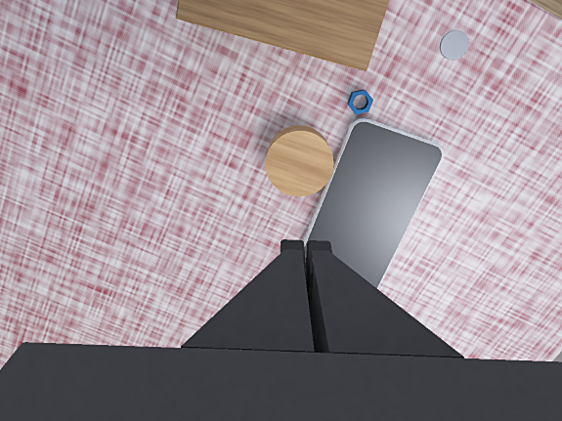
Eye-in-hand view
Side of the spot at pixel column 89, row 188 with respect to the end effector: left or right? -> Left.
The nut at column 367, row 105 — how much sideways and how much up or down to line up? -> 5.3 cm to the right, 2.5 cm up.
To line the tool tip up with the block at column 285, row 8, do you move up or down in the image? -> Up.
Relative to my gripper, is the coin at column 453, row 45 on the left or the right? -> Right.
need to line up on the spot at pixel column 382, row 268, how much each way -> 7.6 cm to the right, 11.0 cm down.
